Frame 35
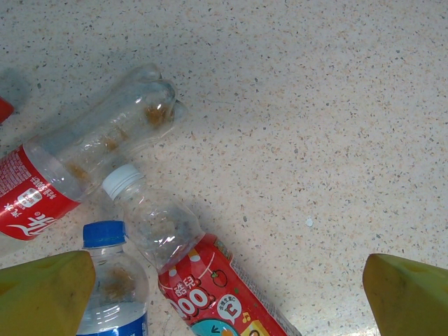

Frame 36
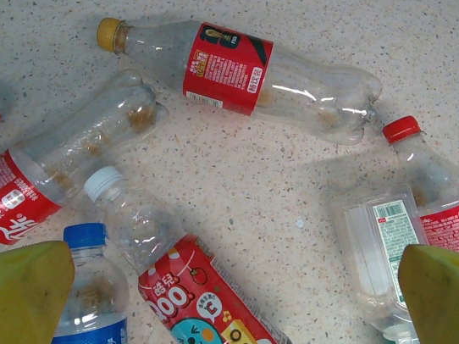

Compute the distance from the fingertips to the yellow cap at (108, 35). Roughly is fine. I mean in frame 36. Around 259 millimetres
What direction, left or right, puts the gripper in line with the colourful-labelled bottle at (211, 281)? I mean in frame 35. Left
